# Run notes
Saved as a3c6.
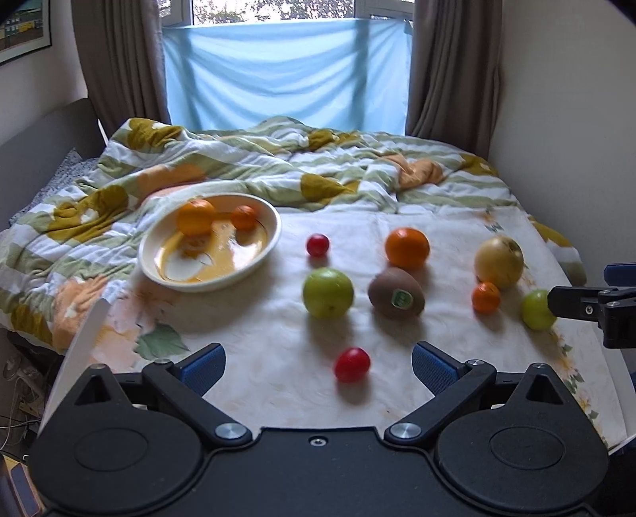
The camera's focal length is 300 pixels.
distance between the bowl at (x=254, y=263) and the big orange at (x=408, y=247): 17.9 cm
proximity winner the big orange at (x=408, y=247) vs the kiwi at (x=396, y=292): the kiwi
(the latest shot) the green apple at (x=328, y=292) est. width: 5.1 cm
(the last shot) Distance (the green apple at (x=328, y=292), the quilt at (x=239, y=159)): 80.8 cm
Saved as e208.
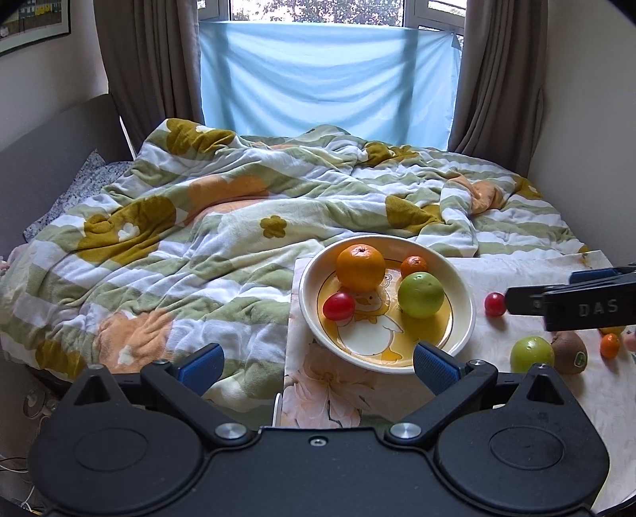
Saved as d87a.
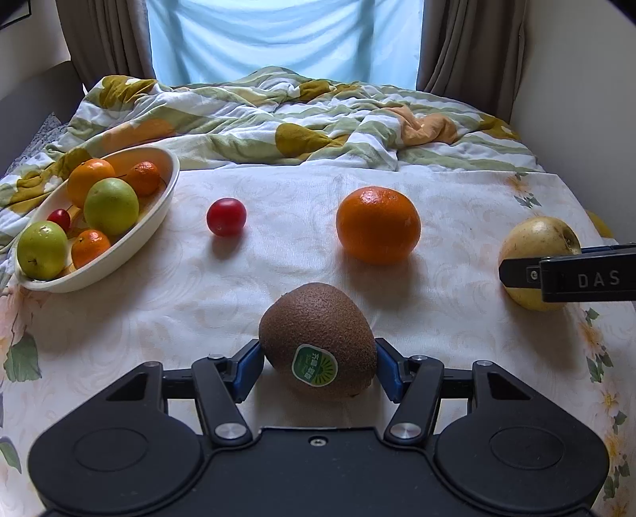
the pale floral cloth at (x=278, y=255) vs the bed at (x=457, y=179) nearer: the pale floral cloth
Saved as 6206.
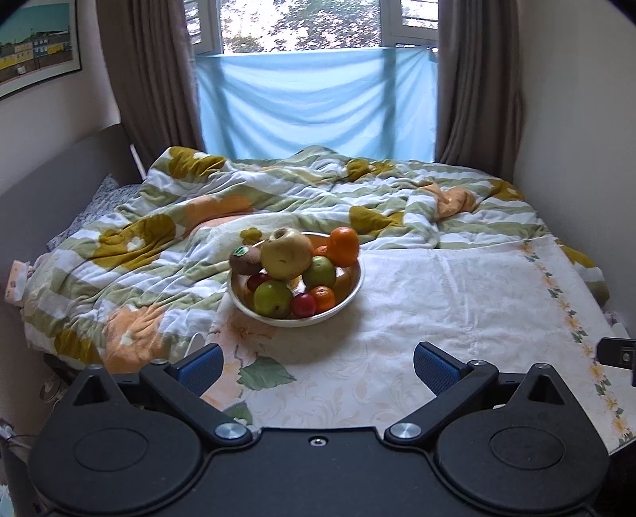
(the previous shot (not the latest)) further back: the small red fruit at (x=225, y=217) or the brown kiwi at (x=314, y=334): the small red fruit
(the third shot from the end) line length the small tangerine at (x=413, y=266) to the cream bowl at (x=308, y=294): 13.1 cm
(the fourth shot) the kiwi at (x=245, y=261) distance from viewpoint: 39.0 cm
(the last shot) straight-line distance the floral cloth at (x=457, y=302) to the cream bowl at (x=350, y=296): 16.4 cm
